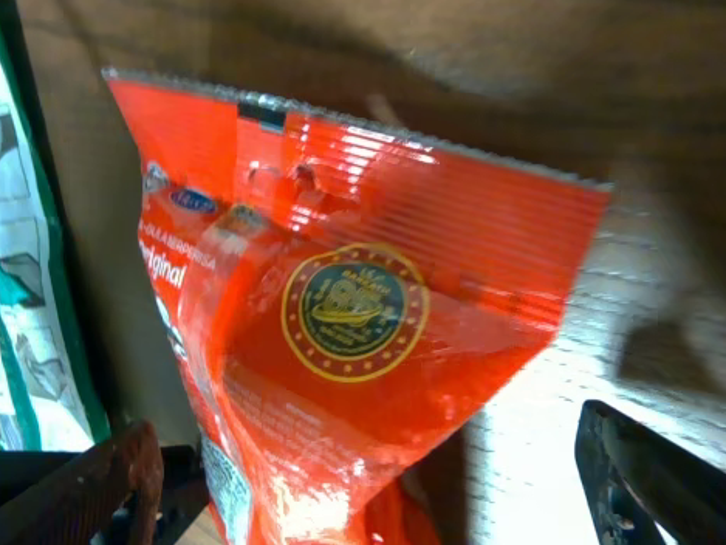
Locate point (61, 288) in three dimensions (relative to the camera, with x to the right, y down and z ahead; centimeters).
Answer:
(-12.8, 0.7, 21.1)

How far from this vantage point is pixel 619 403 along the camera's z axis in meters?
0.107

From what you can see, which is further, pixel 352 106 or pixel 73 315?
pixel 73 315

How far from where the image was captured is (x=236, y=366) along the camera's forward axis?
99 millimetres

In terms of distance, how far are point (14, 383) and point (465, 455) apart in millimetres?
241

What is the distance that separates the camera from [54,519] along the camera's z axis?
75mm

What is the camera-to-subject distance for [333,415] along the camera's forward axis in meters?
0.091

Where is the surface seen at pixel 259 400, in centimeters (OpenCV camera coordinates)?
(-2.0, 2.5, 9.6)

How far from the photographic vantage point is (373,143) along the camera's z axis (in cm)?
10.4

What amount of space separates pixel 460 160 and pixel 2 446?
0.323 meters

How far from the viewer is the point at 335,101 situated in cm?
12.7

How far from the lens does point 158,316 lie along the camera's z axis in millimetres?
191

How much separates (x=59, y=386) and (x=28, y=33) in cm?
14.8

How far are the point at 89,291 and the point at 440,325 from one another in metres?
0.182

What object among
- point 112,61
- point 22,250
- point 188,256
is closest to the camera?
point 188,256

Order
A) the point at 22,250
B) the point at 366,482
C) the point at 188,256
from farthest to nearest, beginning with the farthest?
the point at 22,250 > the point at 188,256 > the point at 366,482

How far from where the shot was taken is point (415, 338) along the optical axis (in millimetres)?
93

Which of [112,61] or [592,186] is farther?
[112,61]

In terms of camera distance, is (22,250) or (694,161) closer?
(694,161)

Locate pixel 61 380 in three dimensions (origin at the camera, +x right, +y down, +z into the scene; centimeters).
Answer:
(-13.2, 4.7, 21.7)

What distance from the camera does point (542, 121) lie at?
0.102m

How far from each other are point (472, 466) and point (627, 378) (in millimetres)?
47
